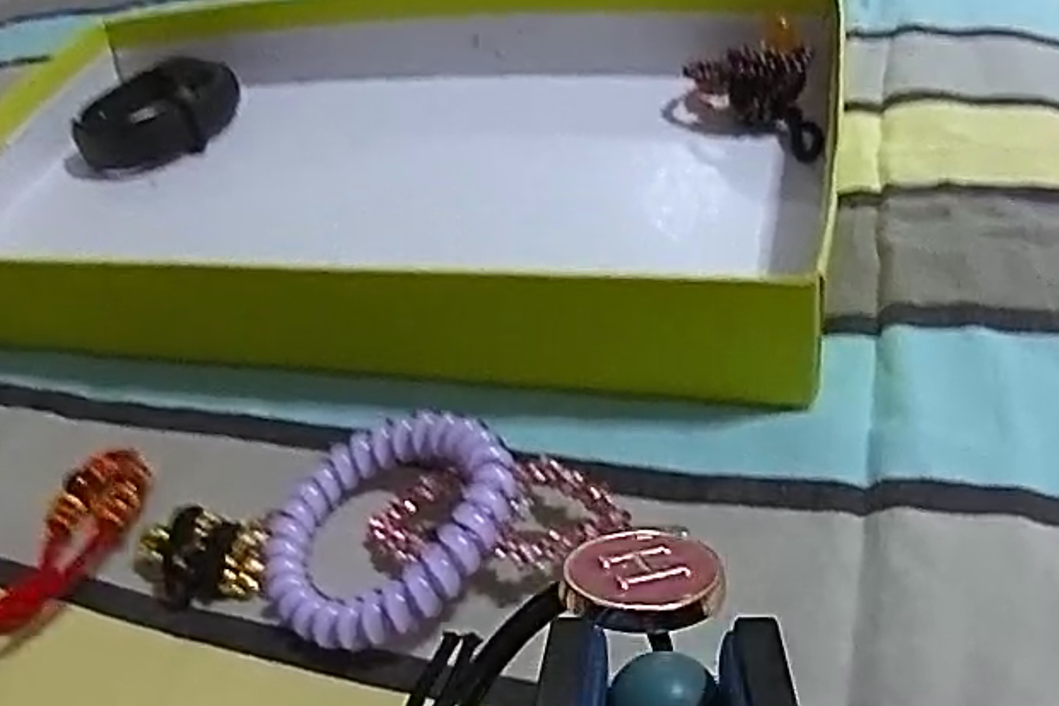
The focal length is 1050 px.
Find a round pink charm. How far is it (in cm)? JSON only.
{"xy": [636, 580], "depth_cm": 12.8}
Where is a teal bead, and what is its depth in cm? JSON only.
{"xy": [663, 694], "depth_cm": 11.2}
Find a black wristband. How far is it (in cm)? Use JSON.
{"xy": [198, 86], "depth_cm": 33.6}
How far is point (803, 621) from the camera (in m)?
0.183
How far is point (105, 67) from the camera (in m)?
0.356
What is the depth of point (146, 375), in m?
0.246
